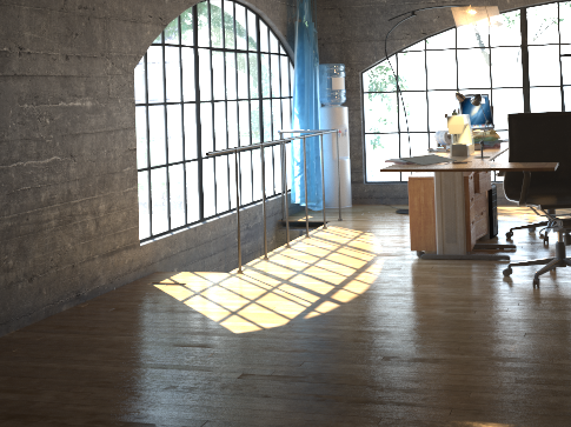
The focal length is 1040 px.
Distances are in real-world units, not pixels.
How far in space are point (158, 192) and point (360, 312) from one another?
84.4ft

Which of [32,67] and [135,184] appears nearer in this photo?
[32,67]

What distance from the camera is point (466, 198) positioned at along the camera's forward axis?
7247 mm

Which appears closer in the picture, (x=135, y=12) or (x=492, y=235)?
(x=135, y=12)

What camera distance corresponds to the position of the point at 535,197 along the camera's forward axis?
6.59 m

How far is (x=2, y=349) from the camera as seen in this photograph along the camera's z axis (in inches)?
201

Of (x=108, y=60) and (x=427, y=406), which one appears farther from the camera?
(x=108, y=60)

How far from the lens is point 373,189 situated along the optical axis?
35.7 feet

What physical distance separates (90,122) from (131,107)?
581mm

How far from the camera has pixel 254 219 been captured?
9168mm

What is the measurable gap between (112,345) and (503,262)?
119 inches

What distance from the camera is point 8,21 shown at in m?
5.35

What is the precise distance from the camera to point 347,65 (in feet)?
35.4

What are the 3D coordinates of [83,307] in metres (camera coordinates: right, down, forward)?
(-1.16, 0.53, 6.06)

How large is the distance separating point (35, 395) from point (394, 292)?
2.53 metres

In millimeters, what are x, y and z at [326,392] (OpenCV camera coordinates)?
(162, 698, 4241)

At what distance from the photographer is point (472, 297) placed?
6.00 metres

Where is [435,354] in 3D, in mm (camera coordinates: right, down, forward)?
(664, 619, 4762)

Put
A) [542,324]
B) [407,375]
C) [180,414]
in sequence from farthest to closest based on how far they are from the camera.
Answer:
[542,324] > [407,375] > [180,414]

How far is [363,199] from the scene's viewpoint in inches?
430

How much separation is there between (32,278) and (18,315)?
0.23m

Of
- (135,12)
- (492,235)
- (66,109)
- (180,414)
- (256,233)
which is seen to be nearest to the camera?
(180,414)

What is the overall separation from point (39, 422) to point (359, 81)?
7339 millimetres
